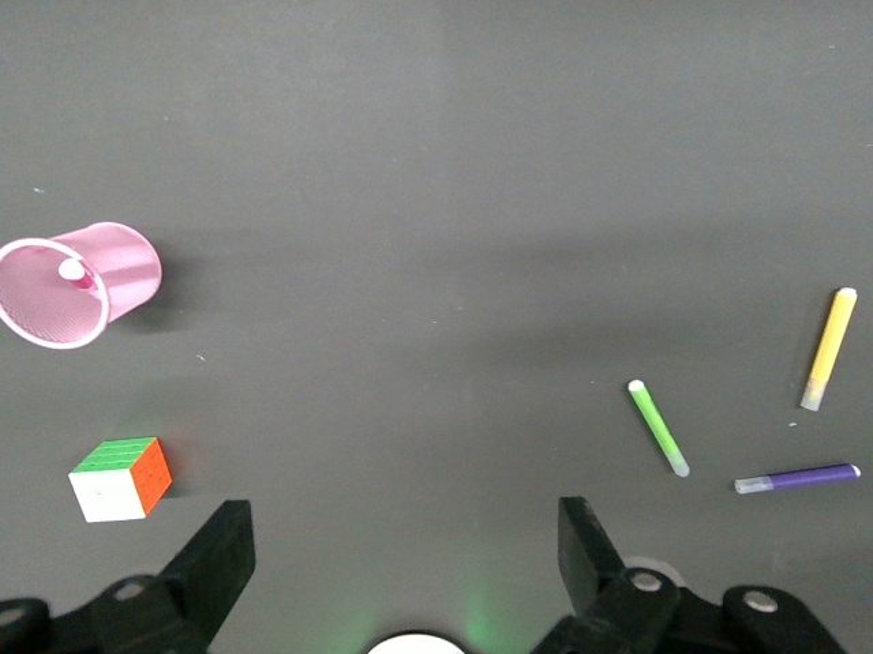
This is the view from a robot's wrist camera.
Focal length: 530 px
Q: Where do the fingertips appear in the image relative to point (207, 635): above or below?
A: The fingertips appear above point (207, 635) in the image.
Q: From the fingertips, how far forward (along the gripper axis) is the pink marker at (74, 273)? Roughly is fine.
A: 24 cm more.
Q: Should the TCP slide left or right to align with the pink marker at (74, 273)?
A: I'm going with left.
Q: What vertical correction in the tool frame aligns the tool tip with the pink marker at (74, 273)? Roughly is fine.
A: Move 9 cm up.
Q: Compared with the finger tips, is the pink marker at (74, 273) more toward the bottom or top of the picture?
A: The pink marker at (74, 273) is nearer the top of the picture than the finger tips.
